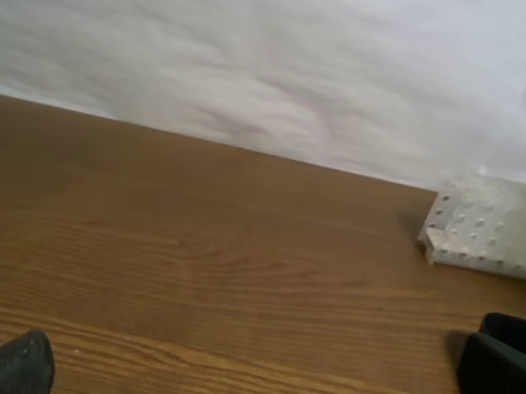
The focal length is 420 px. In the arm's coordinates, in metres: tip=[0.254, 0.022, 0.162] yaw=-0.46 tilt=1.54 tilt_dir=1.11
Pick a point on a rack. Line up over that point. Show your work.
Rack: pixel (520, 231)
Spot straight below the gripper: below the picture
Offset right in the picture ≈ 0.290 m
Offset up in the picture ≈ 0.325 m
Picture right, in the arm's axes = (cos(yaw), sin(yaw)) = (cos(-0.46), sin(-0.46)) = (0.896, -0.444)
Picture up, in the arm's axes = (-sin(yaw), cos(yaw)) = (0.444, 0.896)
Move = offset right × picture right + offset up × picture up = 0.290 × (0.896, -0.444) + 0.325 × (0.444, 0.896) = (0.404, 0.162) m
Goal = tip + move = (0.254, 0.022) + (0.404, 0.162) = (0.658, 0.184) m
Distance to move = √(0.404² + 0.162²) = 0.435 m
Lined up before moving (within 0.02 m)? 0.435 ≥ 0.02, so no
